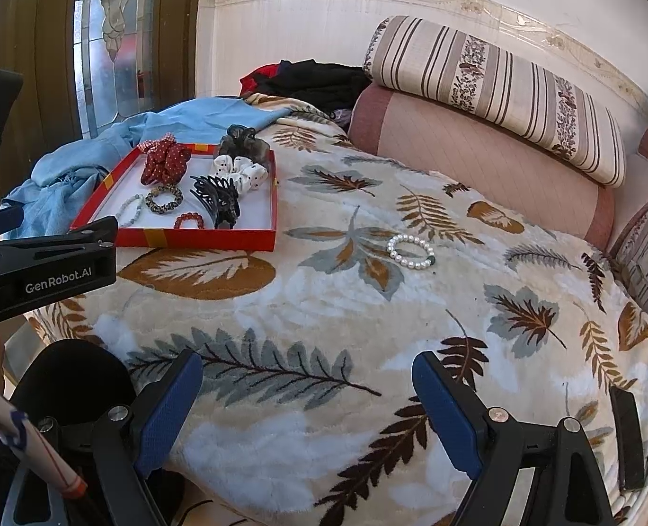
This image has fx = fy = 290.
More than 65 cm between the camera and the red tray at (199, 236)?
No
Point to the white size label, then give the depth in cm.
No white size label in view
